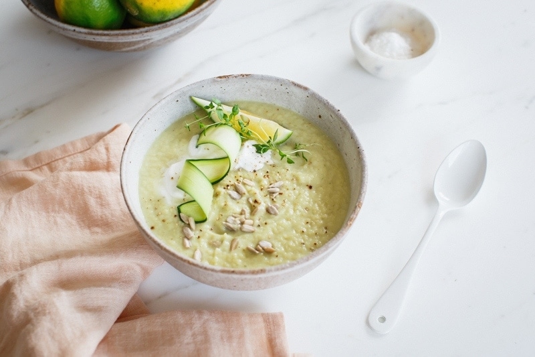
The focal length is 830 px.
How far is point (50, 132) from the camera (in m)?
0.64
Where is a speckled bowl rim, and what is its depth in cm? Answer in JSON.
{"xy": [259, 270], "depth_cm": 49.2}
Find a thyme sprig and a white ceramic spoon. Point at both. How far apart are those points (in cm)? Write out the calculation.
Thyme sprig: pixel (247, 132), depth ~ 57.6 cm
White ceramic spoon: pixel (449, 197), depth ~ 59.8 cm
Difference in the image plane ~ 15.3 cm
Depth difference = 59.8 - 57.6 = 2.2 cm
Distance = sqrt(difference in the image plane**2 + depth difference**2) = sqrt(15.3**2 + 2.2**2) = 15.5 cm
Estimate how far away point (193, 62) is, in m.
0.68
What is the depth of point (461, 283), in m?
0.57
